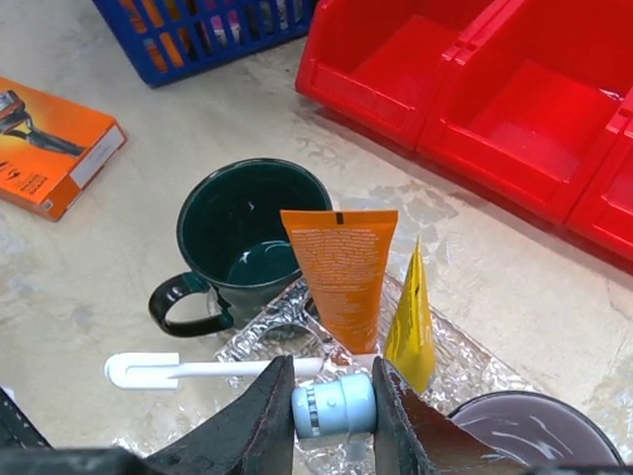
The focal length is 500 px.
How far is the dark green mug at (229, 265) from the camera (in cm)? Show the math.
Physical span ≈ 11.9 cm
Opposite edges: (197, 335), (278, 160)
Span in the image = sqrt((278 - 197)^2 + (335 - 160)^2) = 193 px
Distance = focal length * physical span / span in the image = 500 * 11.9 / 193 = 30.8 cm
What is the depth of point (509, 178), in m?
0.347
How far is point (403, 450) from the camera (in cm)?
8.2
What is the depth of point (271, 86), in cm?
45.3
